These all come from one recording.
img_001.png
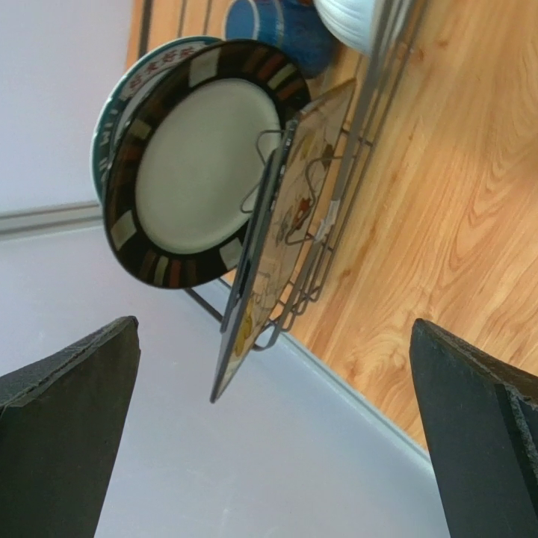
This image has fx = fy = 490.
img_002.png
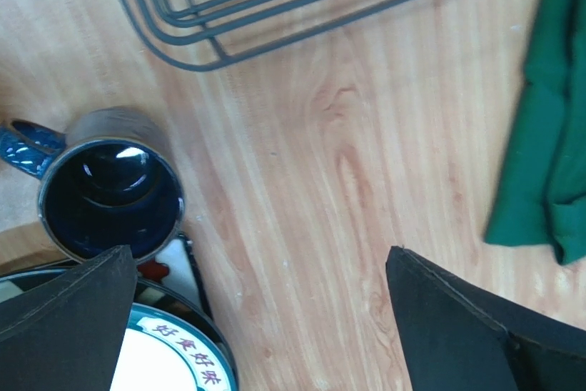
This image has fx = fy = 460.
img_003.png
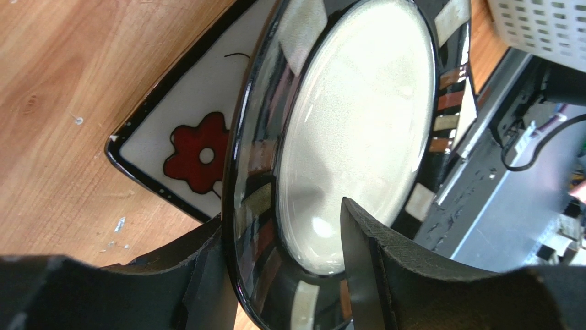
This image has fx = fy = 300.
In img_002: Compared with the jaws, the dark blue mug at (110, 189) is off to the left.
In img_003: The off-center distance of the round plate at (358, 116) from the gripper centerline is 0.034 metres right.
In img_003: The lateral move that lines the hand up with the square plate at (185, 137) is 0.051 metres left.
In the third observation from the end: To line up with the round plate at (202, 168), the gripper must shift left.
